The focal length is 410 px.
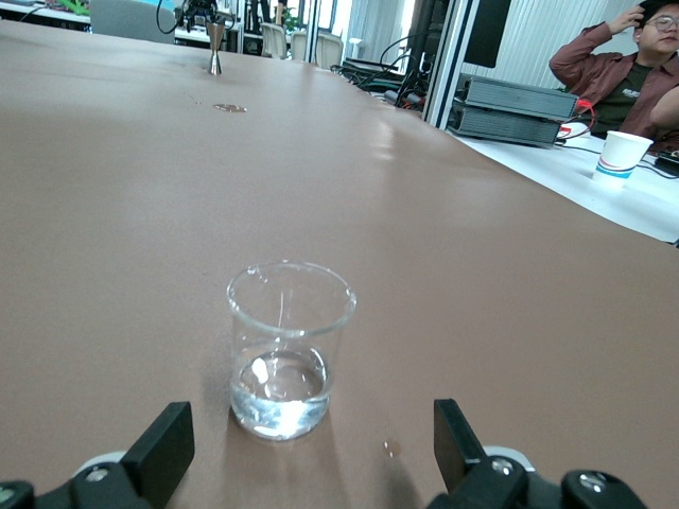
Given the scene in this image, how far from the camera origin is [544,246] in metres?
0.402

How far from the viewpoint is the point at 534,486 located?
0.329 feet

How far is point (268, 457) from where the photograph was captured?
0.540ft

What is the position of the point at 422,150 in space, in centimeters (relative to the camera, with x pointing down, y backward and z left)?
(-17.5, -67.7, -13.3)

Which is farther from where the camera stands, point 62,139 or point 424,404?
point 62,139

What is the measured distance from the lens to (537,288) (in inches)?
12.81

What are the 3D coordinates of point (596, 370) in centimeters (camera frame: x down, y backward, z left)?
(7.0, -24.7, -15.5)

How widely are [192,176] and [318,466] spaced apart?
0.332m

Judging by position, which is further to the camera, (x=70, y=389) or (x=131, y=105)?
(x=131, y=105)

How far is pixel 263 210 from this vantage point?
0.372m

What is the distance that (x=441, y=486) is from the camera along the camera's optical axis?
165mm

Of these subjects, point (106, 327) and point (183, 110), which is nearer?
point (106, 327)

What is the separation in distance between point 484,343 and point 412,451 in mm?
100

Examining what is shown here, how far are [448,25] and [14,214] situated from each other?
743mm

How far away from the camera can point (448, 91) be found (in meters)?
0.790

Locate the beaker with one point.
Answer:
(289,347)

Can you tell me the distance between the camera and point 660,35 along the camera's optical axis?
180.6cm

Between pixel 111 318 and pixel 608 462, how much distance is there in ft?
0.840
